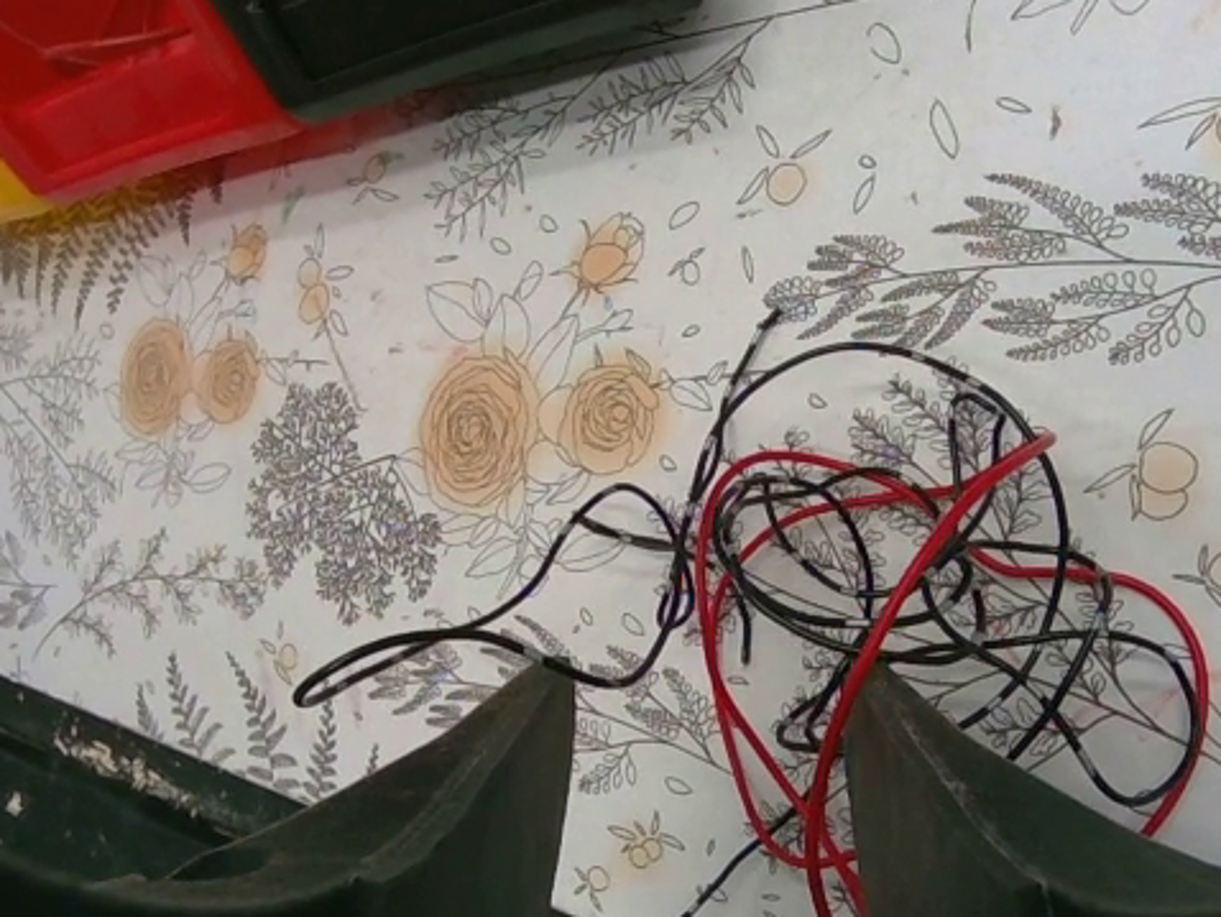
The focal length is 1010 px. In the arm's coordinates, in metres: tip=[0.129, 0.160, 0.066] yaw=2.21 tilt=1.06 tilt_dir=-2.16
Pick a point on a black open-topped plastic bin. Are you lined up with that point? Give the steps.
Black open-topped plastic bin: pixel (348, 19)
Going straight down, the gripper lands at: (857, 675)
Gap right in the picture ≈ -0.105 m
Gap up in the picture ≈ 0.149 m
Picture right, in the arm's axes = (cos(yaw), sin(yaw)) = (cos(2.21), sin(2.21)) = (-0.597, 0.803)
Picture up, in the arm's axes = (-sin(yaw), cos(yaw)) = (-0.803, -0.597)
Move = gap right × picture right + gap up × picture up = -0.105 × (-0.597, 0.803) + 0.149 × (-0.803, -0.597) = (-0.057, -0.173) m
Goal = tip + move = (0.129, 0.160) + (-0.057, -0.173) = (0.072, -0.013) m
Distance to move = √((-0.057)² + (-0.173)²) = 0.182 m
Lined up (within 0.02 m)? 0.182 ≥ 0.02, so no
